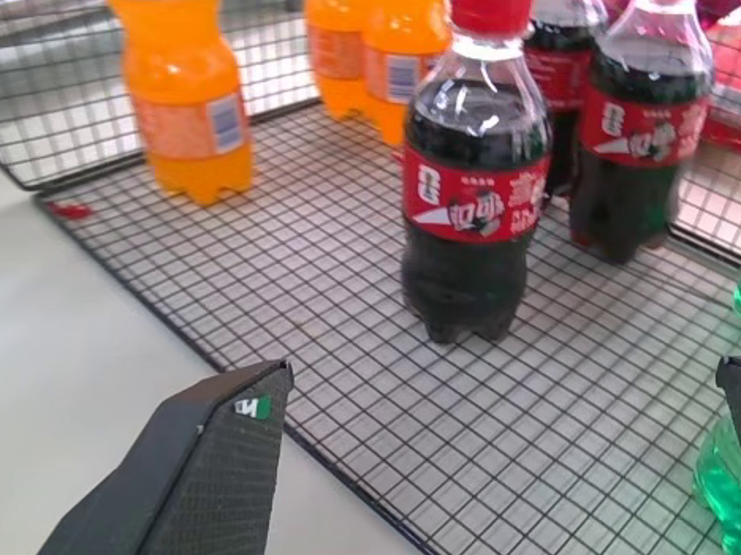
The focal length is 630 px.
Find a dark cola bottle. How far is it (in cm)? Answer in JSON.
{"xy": [651, 70], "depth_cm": 29.0}
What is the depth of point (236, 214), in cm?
38.3
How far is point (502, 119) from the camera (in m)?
0.240
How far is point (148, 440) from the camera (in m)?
0.070
